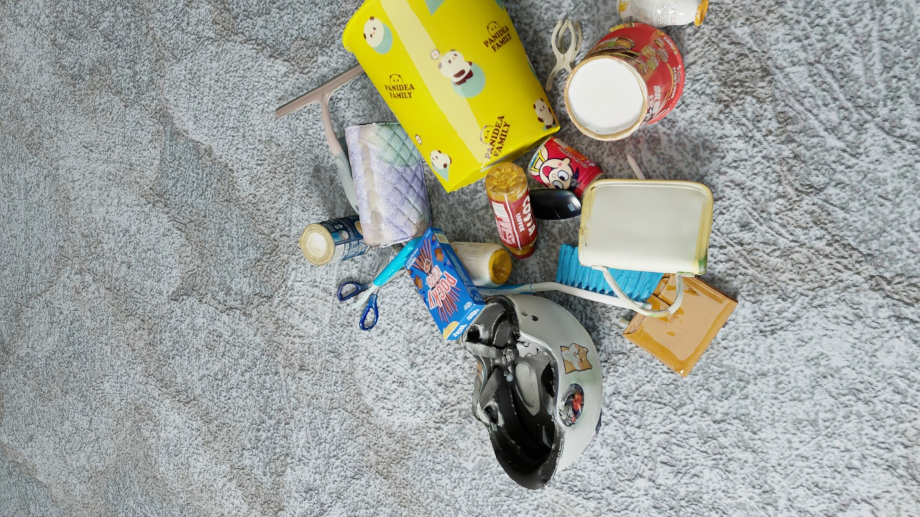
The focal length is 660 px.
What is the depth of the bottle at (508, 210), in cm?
94.9
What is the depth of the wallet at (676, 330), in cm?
92.4
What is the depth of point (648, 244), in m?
0.829
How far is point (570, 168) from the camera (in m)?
0.908
